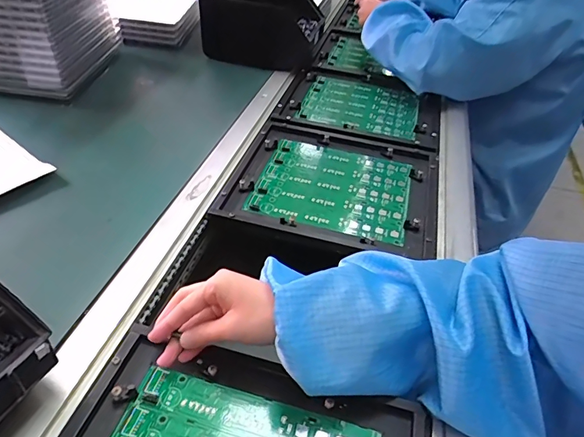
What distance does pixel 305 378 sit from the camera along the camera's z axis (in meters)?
0.323

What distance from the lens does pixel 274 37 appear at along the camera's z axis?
0.814m

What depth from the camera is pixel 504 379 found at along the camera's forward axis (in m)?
0.361

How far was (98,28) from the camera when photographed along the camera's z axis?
29.61 inches

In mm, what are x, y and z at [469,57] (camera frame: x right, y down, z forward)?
(293, -267, 711)

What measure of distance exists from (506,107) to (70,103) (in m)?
0.780

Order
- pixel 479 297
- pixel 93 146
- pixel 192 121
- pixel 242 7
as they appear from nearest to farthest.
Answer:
pixel 479 297 → pixel 93 146 → pixel 192 121 → pixel 242 7

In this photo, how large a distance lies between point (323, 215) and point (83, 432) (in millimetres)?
338

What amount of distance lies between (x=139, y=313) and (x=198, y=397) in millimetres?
108

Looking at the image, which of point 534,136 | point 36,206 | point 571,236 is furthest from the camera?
point 571,236

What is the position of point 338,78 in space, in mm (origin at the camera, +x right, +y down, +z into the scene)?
(90, -273, 836)

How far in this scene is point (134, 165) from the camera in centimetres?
58.8

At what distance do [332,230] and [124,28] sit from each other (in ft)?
2.056

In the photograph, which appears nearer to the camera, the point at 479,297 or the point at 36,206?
the point at 479,297

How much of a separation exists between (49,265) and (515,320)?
476 millimetres

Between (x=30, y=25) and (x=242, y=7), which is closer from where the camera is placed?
(x=30, y=25)

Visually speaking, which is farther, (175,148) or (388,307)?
(175,148)

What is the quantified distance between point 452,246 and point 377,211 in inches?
4.07

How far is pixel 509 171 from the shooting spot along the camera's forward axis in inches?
36.42

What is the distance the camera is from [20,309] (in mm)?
308

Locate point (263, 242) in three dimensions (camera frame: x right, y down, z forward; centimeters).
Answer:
(-3.4, 2.9, 52.4)

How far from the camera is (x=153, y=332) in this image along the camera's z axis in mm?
366

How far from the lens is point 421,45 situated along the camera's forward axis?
71.9 cm
